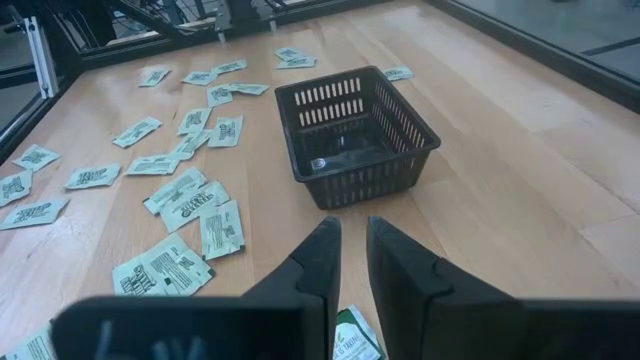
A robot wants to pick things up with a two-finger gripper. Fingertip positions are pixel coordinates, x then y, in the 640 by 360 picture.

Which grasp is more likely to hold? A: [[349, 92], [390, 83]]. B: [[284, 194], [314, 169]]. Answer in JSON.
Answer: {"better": "B", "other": "finger_hits_object"}

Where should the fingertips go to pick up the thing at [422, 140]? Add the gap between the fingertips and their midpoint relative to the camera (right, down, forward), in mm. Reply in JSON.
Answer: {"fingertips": [[361, 120], [414, 105]], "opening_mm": 59, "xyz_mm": [72, -71, 334]}

